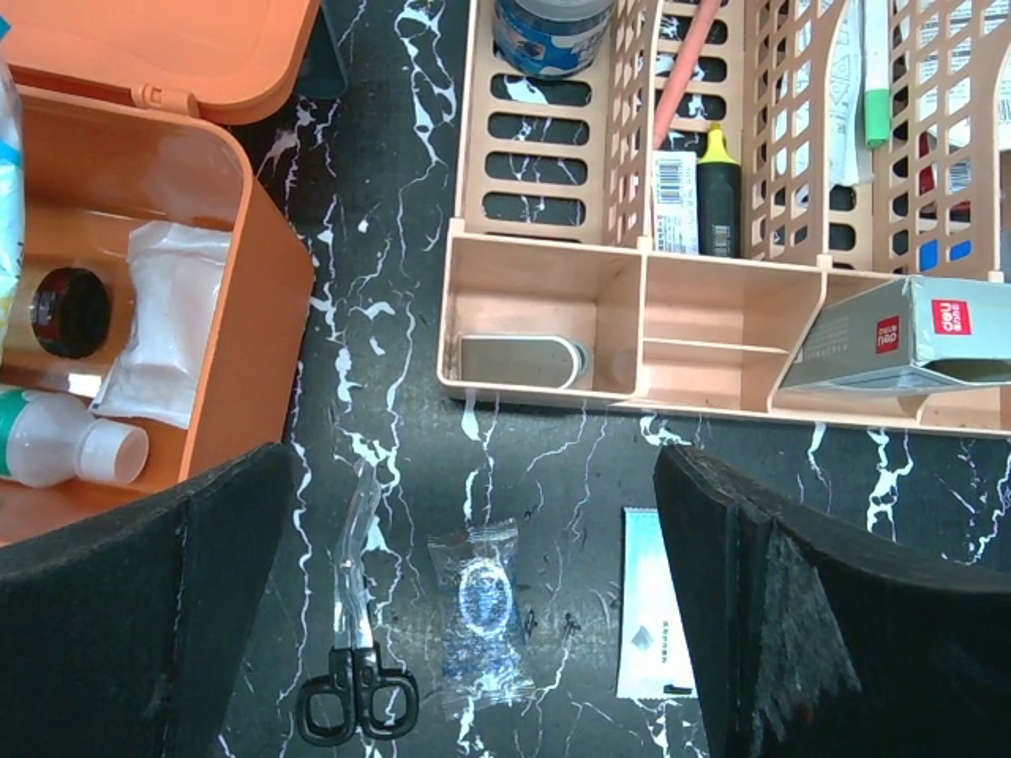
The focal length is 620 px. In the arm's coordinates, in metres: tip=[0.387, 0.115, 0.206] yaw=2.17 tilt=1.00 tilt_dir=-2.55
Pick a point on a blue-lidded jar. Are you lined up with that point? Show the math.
Blue-lidded jar: at (545, 38)
Where the gripper would land if it went straight down: (475, 458)
Error right in the picture ≈ 0.035 m
Error up in the picture ≈ 0.214 m
Picture right, in the arm's axes = (cos(yaw), sin(yaw)) = (cos(2.17), sin(2.17)) = (-0.564, 0.826)
Picture up, in the arm's axes = (-sin(yaw), cos(yaw)) = (-0.826, -0.564)
Move = error right × picture right + error up × picture up = 0.035 × (-0.564, 0.826) + 0.214 × (-0.826, -0.564) = (-0.197, -0.092) m
Target = tip + move = (0.387, 0.115) + (-0.197, -0.092) = (0.190, 0.023) m
Distance to move = √((-0.197)² + (-0.092)²) = 0.217 m
Lined up (within 0.02 m)? 0.217 ≥ 0.02, so no
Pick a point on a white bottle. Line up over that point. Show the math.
White bottle: at (54, 442)
Where the gripper would land if it went straight down: (475, 458)
Error right in the picture ≈ -0.192 m
Error up in the picture ≈ 0.005 m
Picture right, in the arm's axes = (cos(yaw), sin(yaw)) = (cos(2.17), sin(2.17)) = (-0.564, 0.826)
Picture up, in the arm's axes = (-sin(yaw), cos(yaw)) = (-0.826, -0.564)
Move = error right × picture right + error up × picture up = -0.192 × (-0.564, 0.826) + 0.005 × (-0.826, -0.564) = (0.104, -0.161) m
Target = tip + move = (0.387, 0.115) + (0.104, -0.161) = (0.491, -0.046) m
Distance to move = √(0.104² + (-0.161)²) = 0.192 m
Lined up before moving (within 0.02 m)? 0.192 ≥ 0.02, so no
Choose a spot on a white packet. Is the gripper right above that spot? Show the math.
White packet: at (177, 261)
Where the gripper would land if it went straight down: (475, 458)
Error right in the picture ≈ -0.149 m
Error up in the picture ≈ 0.097 m
Picture right, in the arm's axes = (cos(yaw), sin(yaw)) = (cos(2.17), sin(2.17)) = (-0.564, 0.826)
Picture up, in the arm's axes = (-sin(yaw), cos(yaw)) = (-0.826, -0.564)
Move = error right × picture right + error up × picture up = -0.149 × (-0.564, 0.826) + 0.097 × (-0.826, -0.564) = (0.004, -0.178) m
Target = tip + move = (0.387, 0.115) + (0.004, -0.178) = (0.391, -0.063) m
Distance to move = √(0.004² + (-0.178)²) = 0.178 m
Lined up (within 0.02 m)? 0.178 ≥ 0.02, so no
